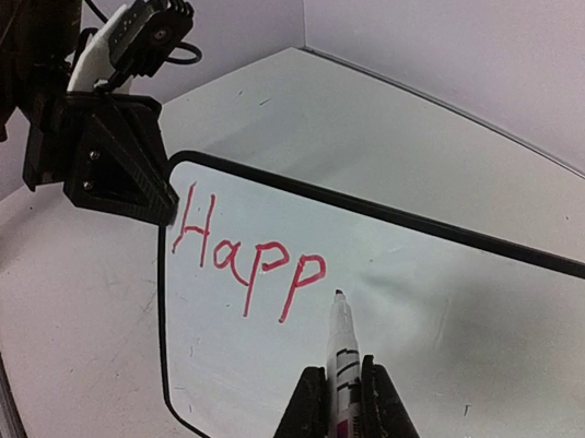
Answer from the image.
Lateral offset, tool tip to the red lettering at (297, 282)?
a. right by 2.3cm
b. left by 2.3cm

b

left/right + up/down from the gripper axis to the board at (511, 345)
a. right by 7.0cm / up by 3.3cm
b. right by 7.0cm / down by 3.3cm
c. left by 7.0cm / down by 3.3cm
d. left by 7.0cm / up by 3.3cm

b

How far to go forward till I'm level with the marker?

1.1cm.

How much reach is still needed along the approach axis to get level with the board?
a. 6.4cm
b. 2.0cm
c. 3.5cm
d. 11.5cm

c

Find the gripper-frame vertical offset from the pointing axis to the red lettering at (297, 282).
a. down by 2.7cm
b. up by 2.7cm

a

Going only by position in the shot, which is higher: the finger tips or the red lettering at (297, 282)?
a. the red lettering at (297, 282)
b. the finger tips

a

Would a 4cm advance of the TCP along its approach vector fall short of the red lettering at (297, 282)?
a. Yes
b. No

a

